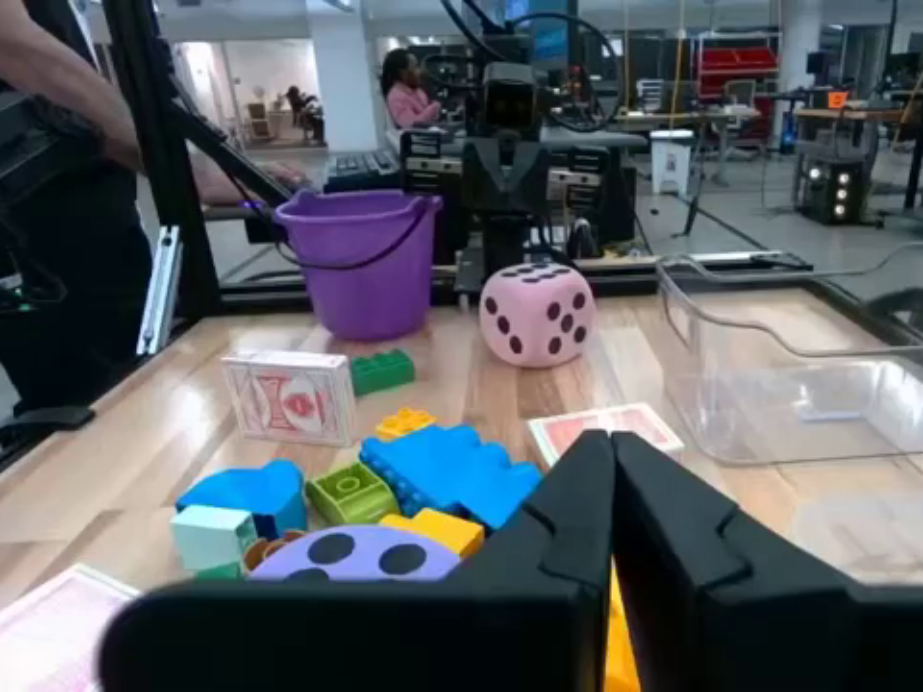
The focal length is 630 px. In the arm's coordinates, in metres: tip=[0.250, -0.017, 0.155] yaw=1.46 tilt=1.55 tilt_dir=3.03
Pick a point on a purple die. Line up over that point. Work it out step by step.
Purple die: at (345, 554)
Going straight down, the gripper lands: below the picture
Offset right in the picture ≈ -0.090 m
Offset up in the picture ≈ 0.093 m
Picture right, in the arm's axes = (cos(yaw), sin(yaw)) = (cos(1.46), sin(1.46)) = (0.111, 0.994)
Picture up, in the arm's axes = (-sin(yaw), cos(yaw)) = (-0.994, 0.111)
Move = offset right × picture right + offset up × picture up = -0.090 × (0.111, 0.994) + 0.093 × (-0.994, 0.111) = (-0.102, -0.079) m
New position = tip + move = (0.250, -0.017) + (-0.102, -0.079) = (0.148, -0.096) m
Length of the move = √((-0.102)² + (-0.079)²) = 0.129 m
Lined up to begin with (within 0.02 m)? 0.129 ≥ 0.02, so no
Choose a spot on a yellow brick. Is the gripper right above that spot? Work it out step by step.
Yellow brick: at (456, 531)
Going straight down, the gripper lands: below the picture
Offset right in the picture ≈ -0.063 m
Offset up in the picture ≈ 0.168 m
Picture right, in the arm's axes = (cos(yaw), sin(yaw)) = (cos(1.46), sin(1.46)) = (0.111, 0.994)
Picture up, in the arm's axes = (-sin(yaw), cos(yaw)) = (-0.994, 0.111)
Move = offset right × picture right + offset up × picture up = -0.063 × (0.111, 0.994) + 0.168 × (-0.994, 0.111) = (-0.174, -0.044) m
New position = tip + move = (0.250, -0.017) + (-0.174, -0.044) = (0.076, -0.061) m
Length of the move = √((-0.174)² + (-0.044)²) = 0.179 m
Lined up (within 0.02 m)? 0.179 ≥ 0.02, so no
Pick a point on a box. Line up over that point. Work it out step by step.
Box: at (293, 396)
Going straight down, the gripper lands: below the picture
Offset right in the picture ≈ -0.201 m
Offset up in the picture ≈ 0.311 m
Picture right, in the arm's axes = (cos(yaw), sin(yaw)) = (cos(1.46), sin(1.46)) = (0.111, 0.994)
Picture up, in the arm's axes = (-sin(yaw), cos(yaw)) = (-0.994, 0.111)
Move = offset right × picture right + offset up × picture up = -0.201 × (0.111, 0.994) + 0.311 × (-0.994, 0.111) = (-0.331, -0.165) m
New position = tip + move = (0.250, -0.017) + (-0.331, -0.165) = (-0.081, -0.182) m
Length of the move = √((-0.331)² + (-0.165)²) = 0.370 m
Lined up to begin with (within 0.02 m)? 0.370 ≥ 0.02, so no
